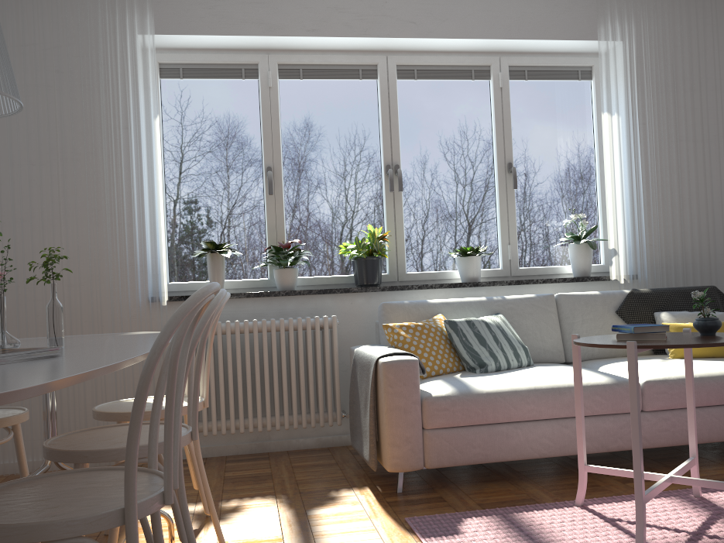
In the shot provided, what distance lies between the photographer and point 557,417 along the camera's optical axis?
310 cm

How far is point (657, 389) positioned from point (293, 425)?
188cm

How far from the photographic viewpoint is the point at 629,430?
315 cm

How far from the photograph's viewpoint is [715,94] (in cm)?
449

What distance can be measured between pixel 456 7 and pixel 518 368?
228cm

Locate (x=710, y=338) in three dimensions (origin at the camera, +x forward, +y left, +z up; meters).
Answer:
(2.39, -1.21, -0.23)

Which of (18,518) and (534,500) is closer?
(18,518)

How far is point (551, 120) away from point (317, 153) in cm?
161

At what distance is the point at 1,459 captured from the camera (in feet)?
12.1

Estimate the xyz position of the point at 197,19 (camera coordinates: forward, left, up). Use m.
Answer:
(4.03, 0.96, 1.47)

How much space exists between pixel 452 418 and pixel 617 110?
2482 mm

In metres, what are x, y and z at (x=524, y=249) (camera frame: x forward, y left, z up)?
(4.58, -1.08, 0.15)

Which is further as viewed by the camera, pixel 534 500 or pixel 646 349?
pixel 534 500

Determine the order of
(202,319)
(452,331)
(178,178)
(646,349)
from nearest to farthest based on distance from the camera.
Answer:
(202,319) < (646,349) < (452,331) < (178,178)

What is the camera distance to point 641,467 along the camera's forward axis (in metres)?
2.22

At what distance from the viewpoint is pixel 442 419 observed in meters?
3.00

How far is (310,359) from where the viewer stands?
151 inches

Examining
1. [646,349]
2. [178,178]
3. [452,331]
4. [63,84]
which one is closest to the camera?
[646,349]

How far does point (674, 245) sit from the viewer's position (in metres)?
4.39

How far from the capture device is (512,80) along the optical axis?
4624 millimetres

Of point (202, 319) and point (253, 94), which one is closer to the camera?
point (202, 319)

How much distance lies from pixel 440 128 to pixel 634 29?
4.47ft

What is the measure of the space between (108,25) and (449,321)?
2495 millimetres
